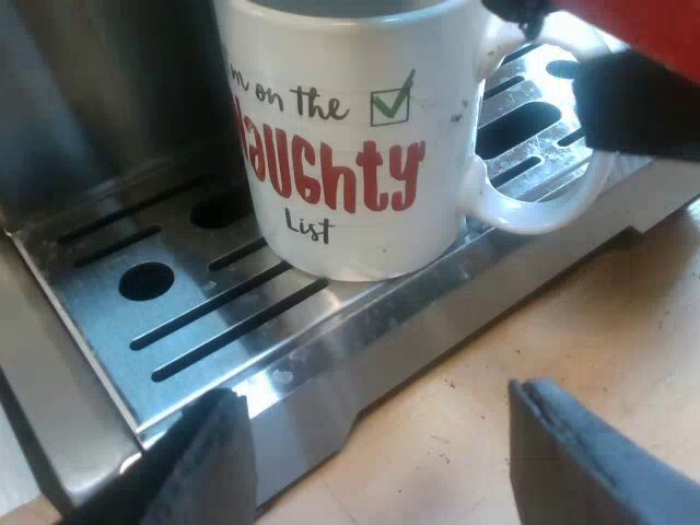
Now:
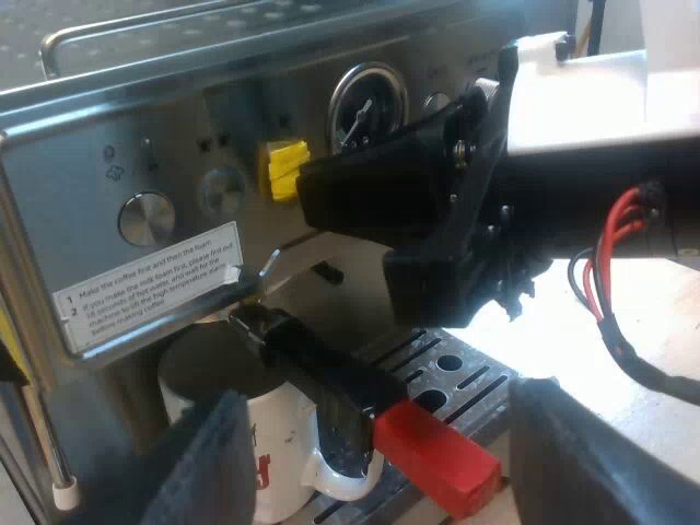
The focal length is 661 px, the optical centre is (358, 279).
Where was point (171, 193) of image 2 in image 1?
out of view
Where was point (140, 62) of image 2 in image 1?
out of view
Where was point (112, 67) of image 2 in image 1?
out of view
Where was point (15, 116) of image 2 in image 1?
out of view
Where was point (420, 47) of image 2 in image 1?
out of view
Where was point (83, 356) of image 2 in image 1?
out of view
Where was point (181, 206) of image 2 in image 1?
out of view
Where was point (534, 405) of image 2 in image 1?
on the gripper
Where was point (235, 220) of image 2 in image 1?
out of view
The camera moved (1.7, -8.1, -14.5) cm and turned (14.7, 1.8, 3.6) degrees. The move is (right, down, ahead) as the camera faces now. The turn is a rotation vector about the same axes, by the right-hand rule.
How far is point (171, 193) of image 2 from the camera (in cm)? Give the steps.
In image 1: out of view, so can't triangulate
Depth by eye ≈ 22.9 cm
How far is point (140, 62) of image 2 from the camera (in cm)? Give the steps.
In image 1: out of view, so can't triangulate
Depth by eye ≈ 20.8 cm
